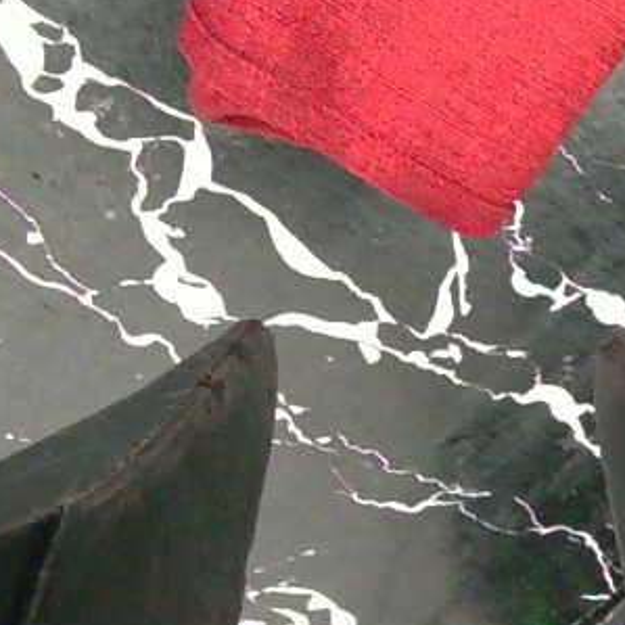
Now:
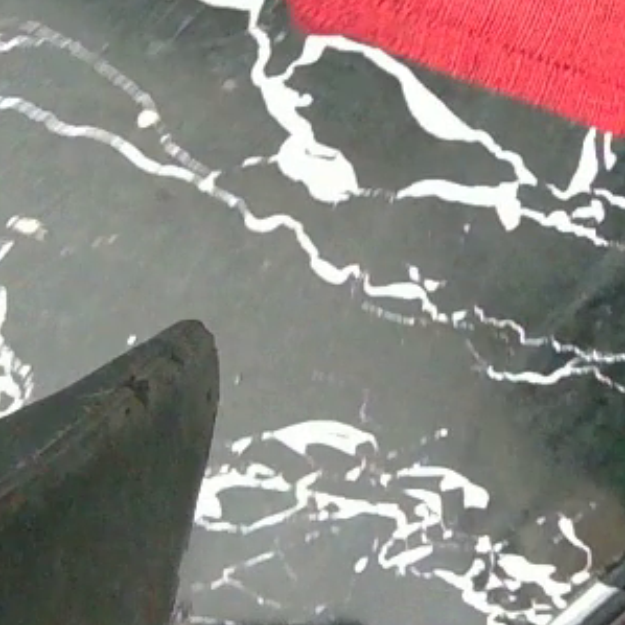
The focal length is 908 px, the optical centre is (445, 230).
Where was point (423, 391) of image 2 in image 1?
[290, 511]
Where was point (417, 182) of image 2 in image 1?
[282, 313]
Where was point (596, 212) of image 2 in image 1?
[454, 354]
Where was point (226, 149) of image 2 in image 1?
[105, 270]
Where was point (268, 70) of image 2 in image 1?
[145, 204]
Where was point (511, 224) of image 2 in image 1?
[372, 358]
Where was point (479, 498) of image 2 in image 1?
[346, 622]
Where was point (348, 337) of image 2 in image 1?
hidden
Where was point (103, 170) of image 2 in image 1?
out of view
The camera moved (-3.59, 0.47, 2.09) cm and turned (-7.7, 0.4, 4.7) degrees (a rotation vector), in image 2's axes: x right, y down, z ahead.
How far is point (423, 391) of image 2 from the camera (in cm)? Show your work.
Same point in image 1: (290, 511)
Lens distortion: small
Corrected for the turn = (290, 511) rotated by (7.7, -0.4, -4.7) degrees = (307, 394)
Parallax in x = 307 - 423 = -116 px
Pixels from centre = 307 - 445 = -138 px
Depth = (focal length × move right - pixels from centre × move ahead) / parallax = (908 × (-3.59) - (-138) × 2.09) / (-116) = (-3259.72 - (-288.42)) / (-116) = -2971.3 / (-116) = 25.6 cm
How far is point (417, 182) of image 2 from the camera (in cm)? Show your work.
Same point in image 1: (282, 313)
Lens distortion: small
Corrected for the turn = (282, 313) rotated by (7.7, -0.4, -4.7) degrees = (278, 204)
Parallax in x = 278 - 417 = -139 px
Pixels from centre = 278 - 445 = -167 px
Depth = (focal length × move right - pixels from centre × move ahead) / parallax = (908 × (-3.59) - (-167) × 2.09) / (-139) = (-3259.72 - (-349.03)) / (-139) = -2910.69 / (-139) = 20.9 cm
